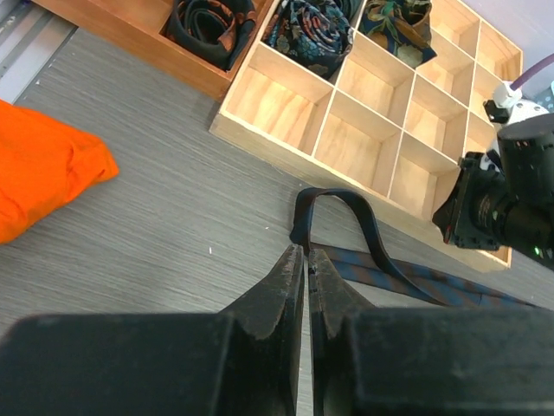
> Which sits closer to the camera, the surface at (506,28) or the surface at (522,198), in this frame?
A. the surface at (506,28)
B. the surface at (522,198)
B
> Please tell me the depth of the surface at (339,256) as seen from the camera.
A. 13.8 centimeters
B. 25.1 centimeters
C. 45.7 centimeters
C
> Depth reading at the surface at (441,51)?
A. 32.6 centimeters
B. 60.2 centimeters
B
> From where the camera sits, does the surface at (273,34) lie nearer than the surface at (276,330)?
A. Yes
B. No
B
